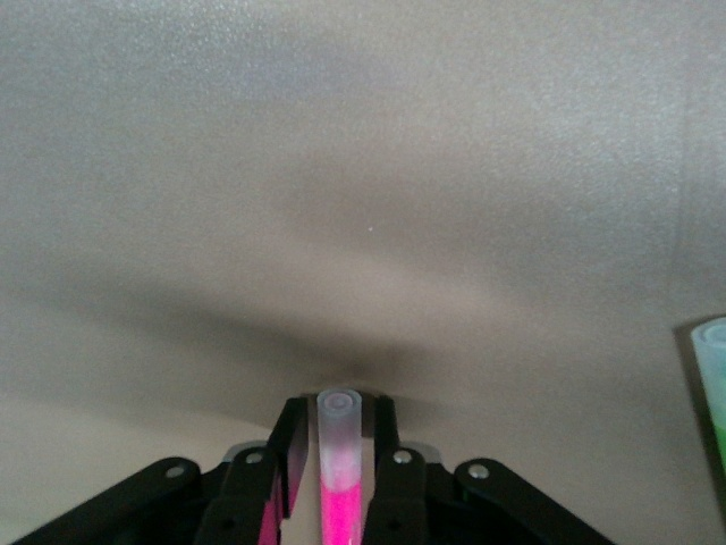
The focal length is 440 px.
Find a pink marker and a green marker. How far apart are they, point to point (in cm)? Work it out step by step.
Pink marker: at (338, 405), depth ≈ 15.5 cm
Green marker: at (709, 335), depth ≈ 13.4 cm
Gap in the image plane ≈ 11.8 cm
Depth gap = 15.5 - 13.4 = 2.1 cm
Total distance = √(gap in the image plane² + depth gap²) = √(11.8² + 2.1²) = 12.0 cm
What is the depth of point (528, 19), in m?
0.112
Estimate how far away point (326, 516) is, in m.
0.169
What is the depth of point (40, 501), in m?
0.191
